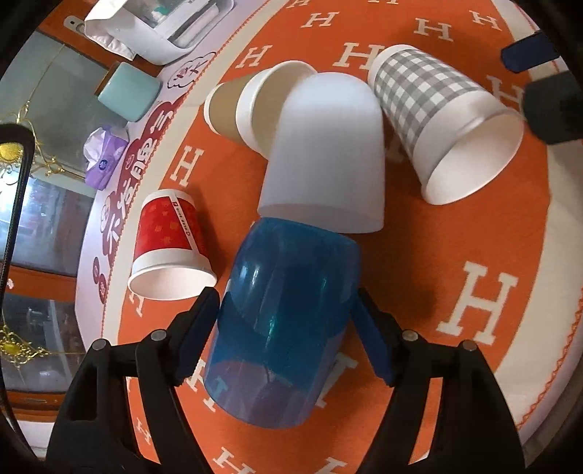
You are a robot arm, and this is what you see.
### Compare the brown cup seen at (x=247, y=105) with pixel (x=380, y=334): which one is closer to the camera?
pixel (x=380, y=334)

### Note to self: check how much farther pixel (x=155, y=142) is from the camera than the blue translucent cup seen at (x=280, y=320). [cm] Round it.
approximately 21 centimetres

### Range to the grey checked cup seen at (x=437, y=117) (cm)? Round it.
approximately 7 centimetres

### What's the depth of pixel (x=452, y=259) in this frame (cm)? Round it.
approximately 11 centimetres

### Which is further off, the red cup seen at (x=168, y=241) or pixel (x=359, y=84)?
the red cup seen at (x=168, y=241)

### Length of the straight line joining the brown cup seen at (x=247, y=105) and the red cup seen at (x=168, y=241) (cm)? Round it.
approximately 10 centimetres

